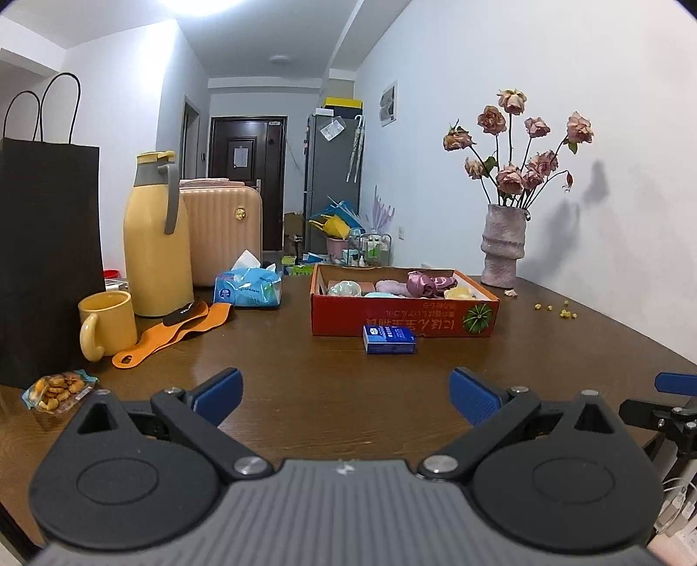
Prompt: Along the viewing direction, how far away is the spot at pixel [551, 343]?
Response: 51.9 cm.

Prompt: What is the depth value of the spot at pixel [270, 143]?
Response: 445.3 cm.

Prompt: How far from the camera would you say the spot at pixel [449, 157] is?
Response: 153.4 cm.

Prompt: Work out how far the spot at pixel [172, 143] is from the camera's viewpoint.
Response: 272.1 cm.

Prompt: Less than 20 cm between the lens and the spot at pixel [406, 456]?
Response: No.

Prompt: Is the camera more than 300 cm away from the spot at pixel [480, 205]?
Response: No.

